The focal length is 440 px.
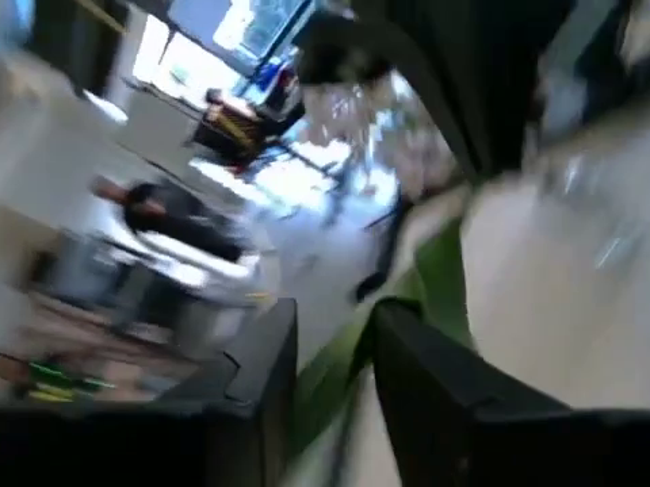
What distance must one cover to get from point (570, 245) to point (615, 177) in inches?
3.43

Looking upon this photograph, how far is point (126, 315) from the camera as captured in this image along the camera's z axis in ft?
10.714

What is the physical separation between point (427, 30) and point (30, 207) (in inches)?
199.39

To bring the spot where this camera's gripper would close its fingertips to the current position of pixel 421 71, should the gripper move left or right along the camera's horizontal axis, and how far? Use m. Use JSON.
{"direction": "right", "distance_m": 0.031}

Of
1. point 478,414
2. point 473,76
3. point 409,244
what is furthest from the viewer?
point 409,244

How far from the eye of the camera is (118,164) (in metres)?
4.558

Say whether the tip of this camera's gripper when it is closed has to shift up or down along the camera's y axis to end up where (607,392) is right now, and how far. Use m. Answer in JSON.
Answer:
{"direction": "down", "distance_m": 0.114}

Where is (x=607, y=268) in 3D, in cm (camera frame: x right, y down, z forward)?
(28.6, 2.6, 46.5)

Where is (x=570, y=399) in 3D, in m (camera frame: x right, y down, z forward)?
(0.233, 0.149, 0.431)

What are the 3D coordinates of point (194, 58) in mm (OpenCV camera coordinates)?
(-1109, -1565, 3637)

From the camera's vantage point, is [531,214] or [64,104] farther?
[64,104]

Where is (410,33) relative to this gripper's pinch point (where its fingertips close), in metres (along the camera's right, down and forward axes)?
(0.028, -0.093, 0.044)

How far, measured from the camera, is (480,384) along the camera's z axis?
67mm

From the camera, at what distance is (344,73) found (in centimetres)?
21.5

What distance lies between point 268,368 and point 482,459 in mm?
32

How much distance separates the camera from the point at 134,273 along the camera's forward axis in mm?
3329

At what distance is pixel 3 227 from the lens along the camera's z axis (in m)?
4.094

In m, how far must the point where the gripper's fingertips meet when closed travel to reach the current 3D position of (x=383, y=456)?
0.556

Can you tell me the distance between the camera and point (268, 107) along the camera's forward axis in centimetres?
233.6

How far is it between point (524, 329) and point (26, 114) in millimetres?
5246

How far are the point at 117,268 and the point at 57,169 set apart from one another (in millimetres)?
1873

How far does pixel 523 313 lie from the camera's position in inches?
20.51

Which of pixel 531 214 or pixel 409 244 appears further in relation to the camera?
pixel 409 244

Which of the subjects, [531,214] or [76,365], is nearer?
[531,214]

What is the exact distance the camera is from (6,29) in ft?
12.943

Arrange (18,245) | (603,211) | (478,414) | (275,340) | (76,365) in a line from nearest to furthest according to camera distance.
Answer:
(478,414) → (275,340) → (603,211) → (76,365) → (18,245)

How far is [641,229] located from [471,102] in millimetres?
413
